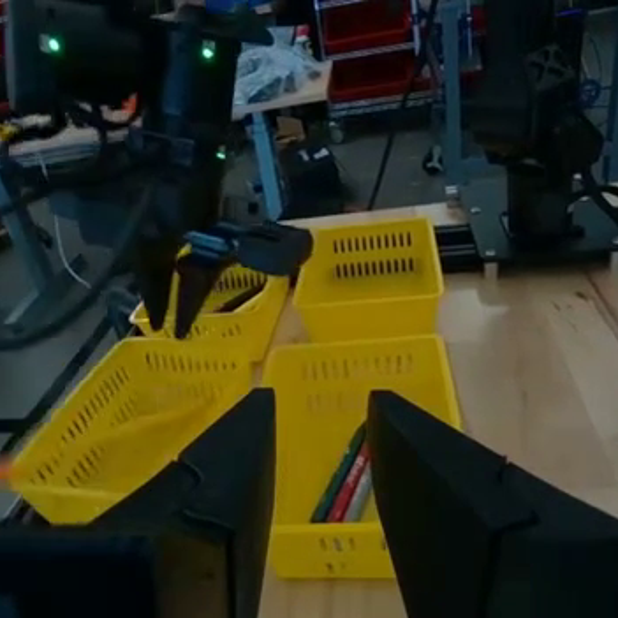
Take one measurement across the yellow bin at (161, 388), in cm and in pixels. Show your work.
Actual size ≈ 15.5 cm
Opposite edges: (29, 504), (206, 346)
Size in the image = √((206 - 29)² + (504 - 346)²) = 237 px
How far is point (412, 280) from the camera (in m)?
0.541
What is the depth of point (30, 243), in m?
2.692
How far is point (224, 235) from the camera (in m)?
0.359
